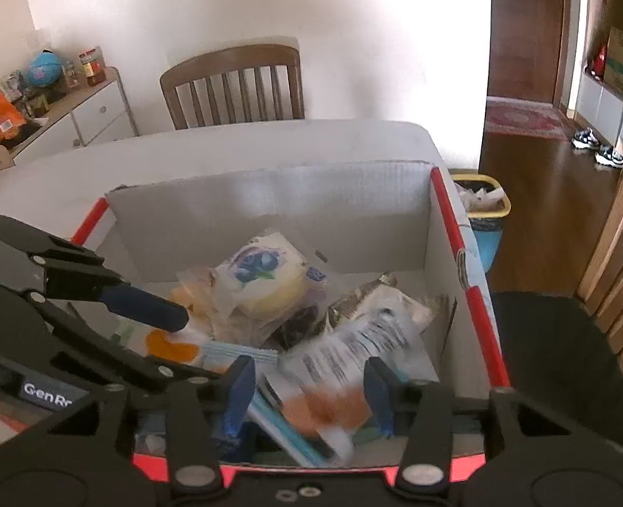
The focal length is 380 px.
nearest to cam (the table at (236,148)|the spot at (260,90))	the table at (236,148)
distance camera to the spot at (307,302)	265 millimeters
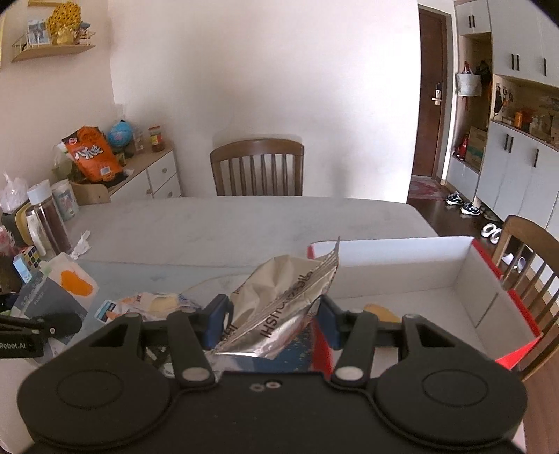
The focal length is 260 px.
nearest to cam (the crumpled silver foil wrapper at (283,300)|the snack packet at (150,304))	the crumpled silver foil wrapper
distance camera to the spot at (108,100)	1086 millimeters
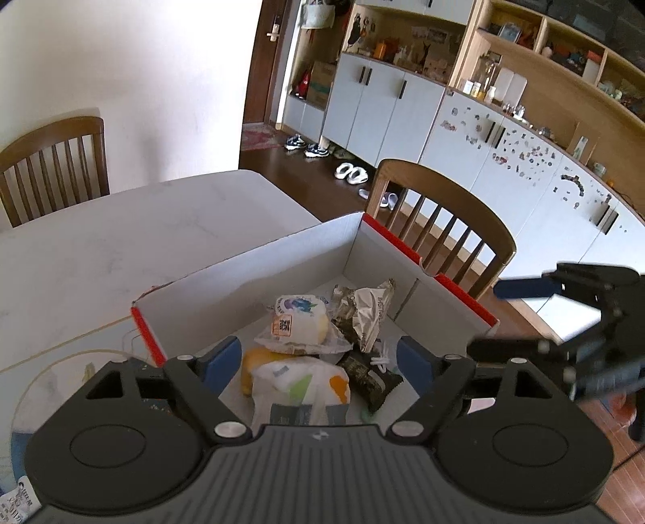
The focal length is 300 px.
nearest to cam (the spot at (188,140)|the white table at (121,242))	the white table at (121,242)
distance camera to the spot at (492,312)	1625 millimeters
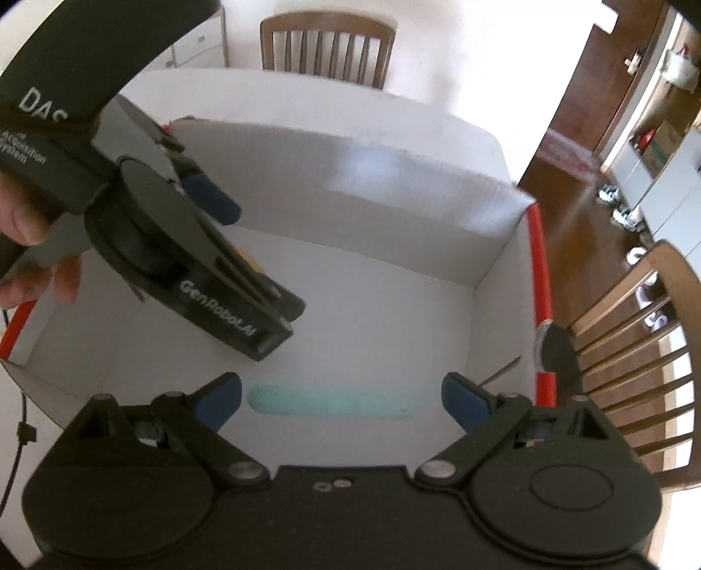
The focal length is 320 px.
nearest to cam (the box at (495,272)|the spot at (376,113))	the box at (495,272)
distance camera to the spot at (515,76)	801 millimeters
